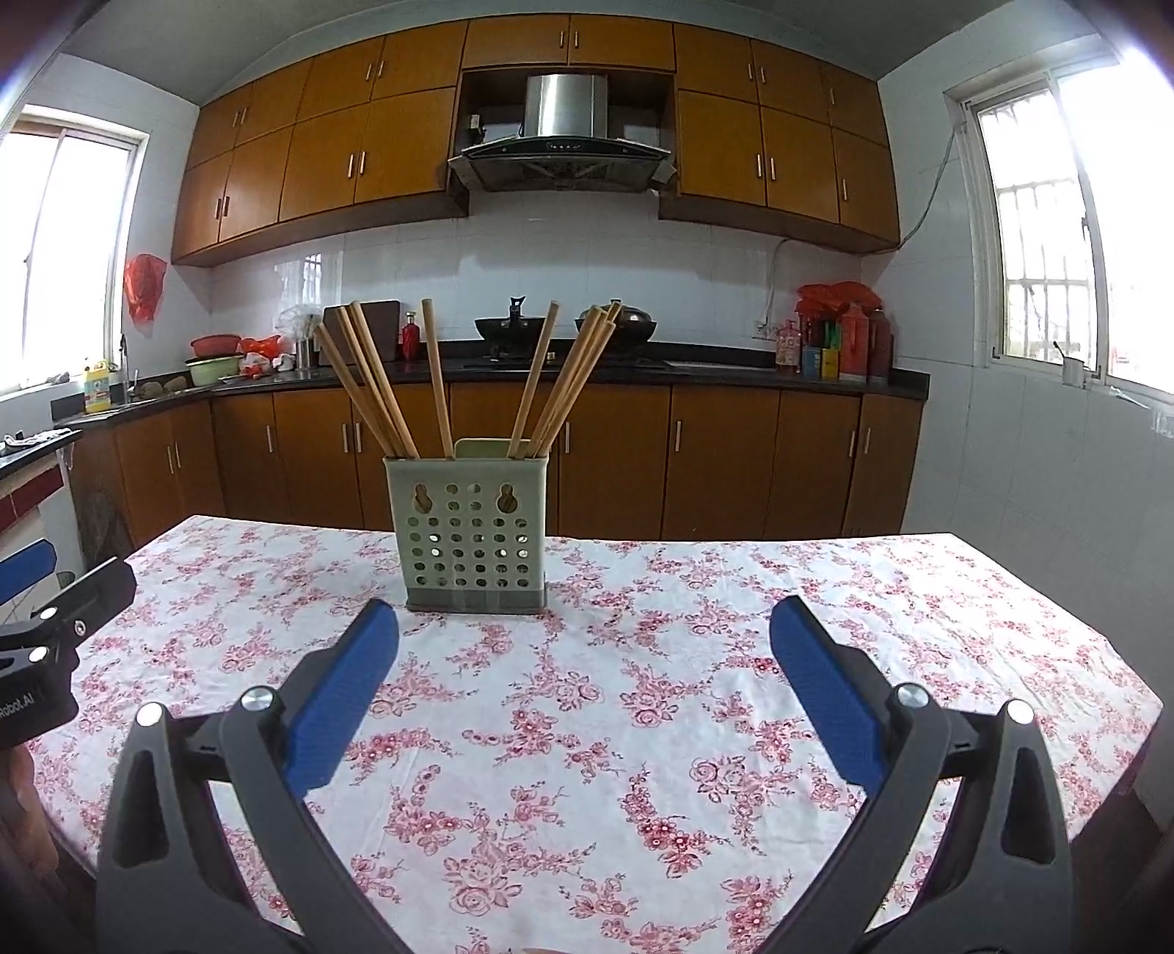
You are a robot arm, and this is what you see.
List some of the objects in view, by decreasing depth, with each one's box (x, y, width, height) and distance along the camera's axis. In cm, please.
red bottle: [401, 311, 19, 51], 184.4 cm
red plastic bag: [795, 298, 40, 21], 183.9 cm
red plastic bag: [798, 284, 43, 29], 177.6 cm
red plastic bag: [239, 335, 43, 25], 177.3 cm
red plastic bag: [831, 281, 52, 32], 172.6 cm
red bottle: [868, 311, 26, 73], 165.2 cm
black wok: [576, 305, 81, 45], 159.7 cm
red bottle: [839, 304, 30, 79], 159.4 cm
black wok: [475, 296, 69, 56], 156.7 cm
stainless steel range hood: [449, 74, 227, 118], 131.0 cm
green plastic utensil holder: [384, 438, 163, 176], 35.3 cm
wooden chopstick: [316, 324, 81, 133], 30.7 cm
wooden chopstick: [339, 305, 67, 152], 30.3 cm
wooden chopstick: [536, 306, 83, 150], 28.8 cm

